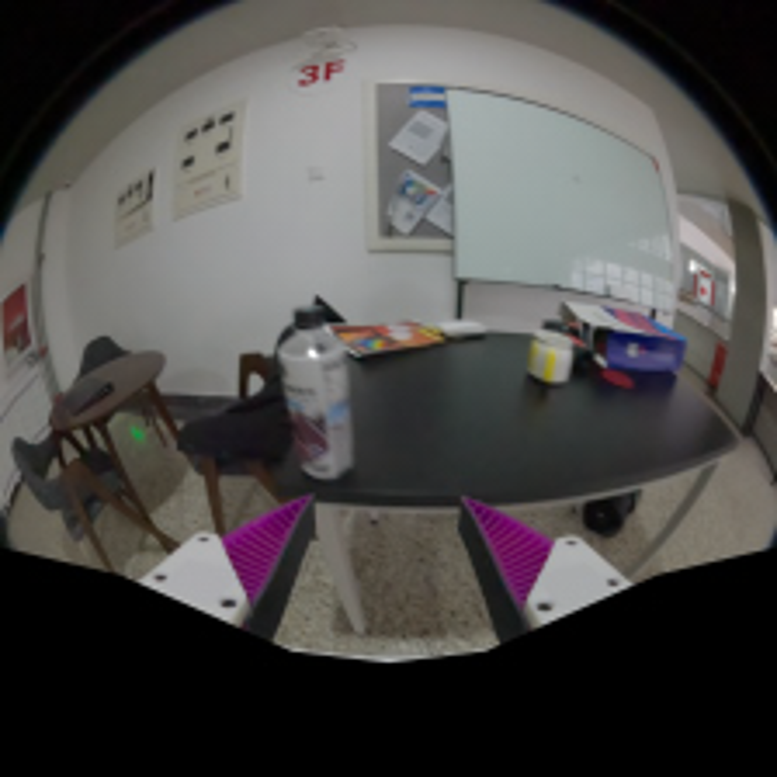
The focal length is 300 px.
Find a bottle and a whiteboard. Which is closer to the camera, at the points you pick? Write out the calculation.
Bottle: at (313, 369), depth ≈ 27.3 cm
Whiteboard: at (542, 195), depth ≈ 88.5 cm
Comparison: 27.3 < 88.5
Closer: bottle
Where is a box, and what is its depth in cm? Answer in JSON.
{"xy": [626, 338], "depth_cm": 59.0}
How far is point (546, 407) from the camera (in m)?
0.466
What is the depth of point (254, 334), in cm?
167.8
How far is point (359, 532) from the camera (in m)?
1.142
